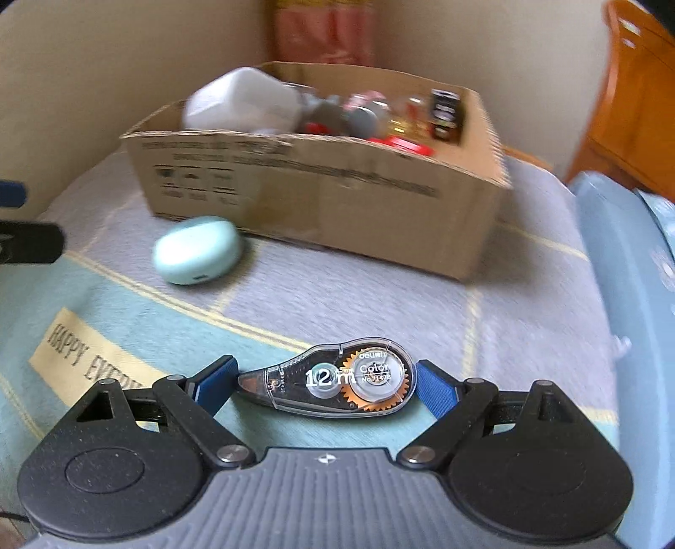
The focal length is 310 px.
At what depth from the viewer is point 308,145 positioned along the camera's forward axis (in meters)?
0.15

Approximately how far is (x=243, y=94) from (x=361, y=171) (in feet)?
0.34

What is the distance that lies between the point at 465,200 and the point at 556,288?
0.411 ft

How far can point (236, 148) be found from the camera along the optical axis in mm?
161

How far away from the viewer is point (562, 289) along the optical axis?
0.633 feet

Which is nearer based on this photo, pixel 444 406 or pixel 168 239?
pixel 444 406

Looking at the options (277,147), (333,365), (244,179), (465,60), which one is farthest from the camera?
(465,60)

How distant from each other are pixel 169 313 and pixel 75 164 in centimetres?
35.4

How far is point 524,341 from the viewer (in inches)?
6.58

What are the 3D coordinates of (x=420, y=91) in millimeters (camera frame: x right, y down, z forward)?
(110, -230, 301)

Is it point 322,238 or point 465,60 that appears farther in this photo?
point 465,60

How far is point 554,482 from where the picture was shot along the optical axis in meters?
0.04

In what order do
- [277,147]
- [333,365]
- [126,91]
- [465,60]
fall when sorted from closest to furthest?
[333,365]
[277,147]
[126,91]
[465,60]

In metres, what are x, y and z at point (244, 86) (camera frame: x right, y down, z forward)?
(-0.055, -0.137, 0.175)

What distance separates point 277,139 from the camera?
0.15 metres

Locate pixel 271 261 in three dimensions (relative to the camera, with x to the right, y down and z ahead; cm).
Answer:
(-3.6, -1.8, 20.2)

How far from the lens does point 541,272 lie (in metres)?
0.20

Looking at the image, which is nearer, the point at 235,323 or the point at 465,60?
the point at 235,323

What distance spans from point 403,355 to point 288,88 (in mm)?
199

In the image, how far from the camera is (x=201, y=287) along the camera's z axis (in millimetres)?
188

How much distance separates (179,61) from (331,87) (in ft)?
1.07

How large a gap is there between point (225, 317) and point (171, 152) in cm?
11.4

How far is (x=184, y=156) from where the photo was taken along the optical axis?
0.17 meters
